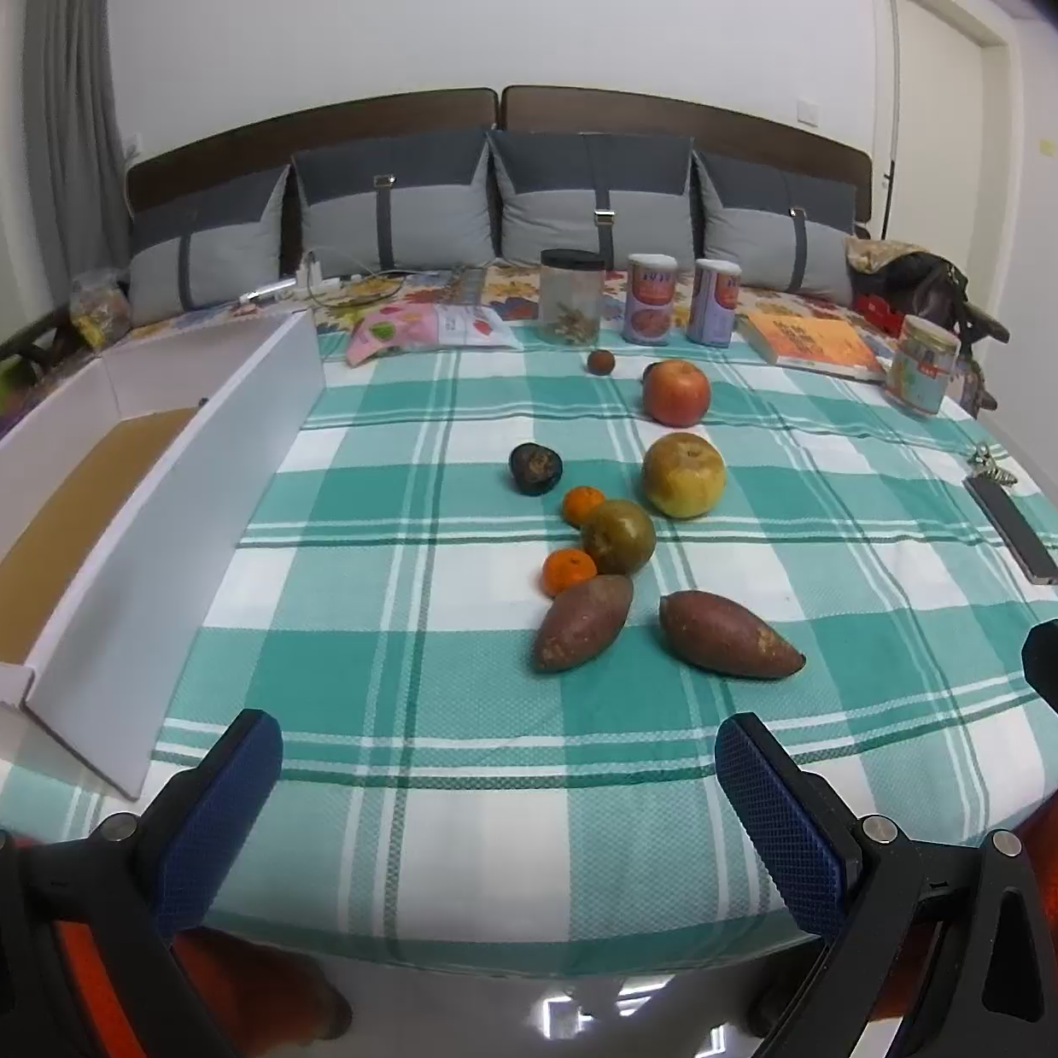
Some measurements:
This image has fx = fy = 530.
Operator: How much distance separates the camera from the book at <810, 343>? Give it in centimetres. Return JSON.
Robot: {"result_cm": 61.8}
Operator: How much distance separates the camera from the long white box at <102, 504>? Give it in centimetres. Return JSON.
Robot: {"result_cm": 41.5}
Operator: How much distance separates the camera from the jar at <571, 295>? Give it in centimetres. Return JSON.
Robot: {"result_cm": 59.5}
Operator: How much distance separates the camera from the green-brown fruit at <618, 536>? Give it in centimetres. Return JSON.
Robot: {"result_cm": 31.1}
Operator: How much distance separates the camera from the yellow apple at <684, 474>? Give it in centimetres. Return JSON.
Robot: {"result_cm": 34.6}
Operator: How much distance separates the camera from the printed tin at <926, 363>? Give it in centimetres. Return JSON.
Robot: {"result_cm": 47.6}
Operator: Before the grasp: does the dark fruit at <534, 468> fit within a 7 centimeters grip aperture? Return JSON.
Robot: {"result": true}
